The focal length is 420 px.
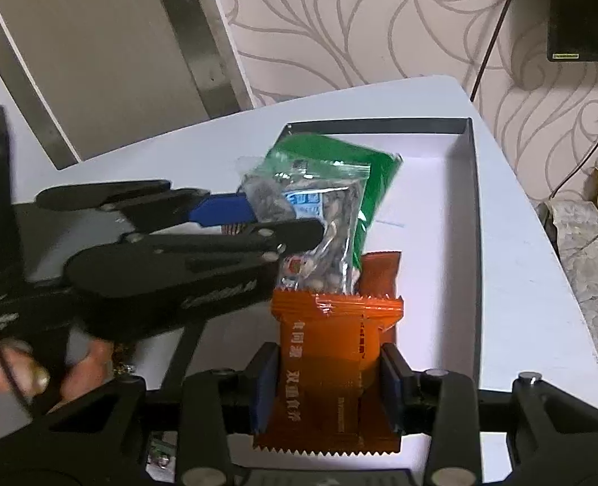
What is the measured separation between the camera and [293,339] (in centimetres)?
13.4

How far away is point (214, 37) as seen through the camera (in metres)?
0.50

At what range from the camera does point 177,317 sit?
14.6 centimetres

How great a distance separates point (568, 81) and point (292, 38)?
436 mm

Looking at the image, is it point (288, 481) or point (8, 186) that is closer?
point (288, 481)

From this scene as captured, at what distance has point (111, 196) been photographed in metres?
0.21

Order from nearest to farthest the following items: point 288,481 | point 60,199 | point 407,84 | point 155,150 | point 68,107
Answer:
point 288,481, point 60,199, point 407,84, point 155,150, point 68,107

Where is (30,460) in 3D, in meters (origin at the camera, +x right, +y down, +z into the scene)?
(-0.045, 0.035, 0.053)

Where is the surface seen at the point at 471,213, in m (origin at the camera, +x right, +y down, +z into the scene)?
(0.128, -0.023, 0.299)

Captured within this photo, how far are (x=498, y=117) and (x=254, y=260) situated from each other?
593mm

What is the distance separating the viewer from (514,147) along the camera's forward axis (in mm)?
648

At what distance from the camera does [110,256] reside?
149mm

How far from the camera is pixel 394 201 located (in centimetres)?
33.3

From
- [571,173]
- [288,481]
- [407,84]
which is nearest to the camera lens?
[288,481]

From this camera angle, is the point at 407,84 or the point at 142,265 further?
the point at 407,84

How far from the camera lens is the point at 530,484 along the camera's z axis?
0.157 feet

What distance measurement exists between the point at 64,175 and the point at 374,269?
509mm

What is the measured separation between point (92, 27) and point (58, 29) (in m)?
0.06

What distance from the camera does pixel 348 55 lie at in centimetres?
57.0

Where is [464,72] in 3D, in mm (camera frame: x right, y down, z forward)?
(243, -258, 566)

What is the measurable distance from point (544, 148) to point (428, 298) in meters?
0.55

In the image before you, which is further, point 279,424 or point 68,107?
point 68,107
